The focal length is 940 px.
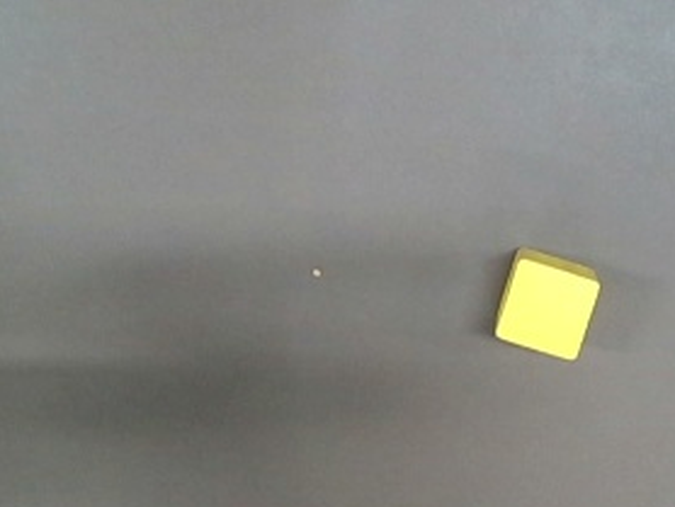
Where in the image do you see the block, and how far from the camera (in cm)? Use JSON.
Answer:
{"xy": [552, 302], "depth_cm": 53.6}

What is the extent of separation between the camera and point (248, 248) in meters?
0.61

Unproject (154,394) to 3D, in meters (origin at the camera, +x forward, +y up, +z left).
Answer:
(0.639, -0.093, 0.117)

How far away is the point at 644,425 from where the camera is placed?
22.95 inches

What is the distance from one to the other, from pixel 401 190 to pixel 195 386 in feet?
0.62

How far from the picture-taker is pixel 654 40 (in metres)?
0.55

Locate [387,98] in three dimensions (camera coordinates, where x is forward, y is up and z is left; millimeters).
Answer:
(580, 95, -32)

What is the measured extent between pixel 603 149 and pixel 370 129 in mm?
144

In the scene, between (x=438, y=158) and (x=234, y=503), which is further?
(x=234, y=503)

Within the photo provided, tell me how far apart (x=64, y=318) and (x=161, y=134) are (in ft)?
0.45

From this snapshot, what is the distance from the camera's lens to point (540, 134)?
566mm

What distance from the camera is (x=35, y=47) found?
61.4cm

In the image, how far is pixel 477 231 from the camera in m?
0.58

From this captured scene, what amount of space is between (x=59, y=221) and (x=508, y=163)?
28.7 centimetres

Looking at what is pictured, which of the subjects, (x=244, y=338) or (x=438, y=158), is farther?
(x=244, y=338)

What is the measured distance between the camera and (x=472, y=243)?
58.5 cm

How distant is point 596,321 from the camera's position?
579 millimetres
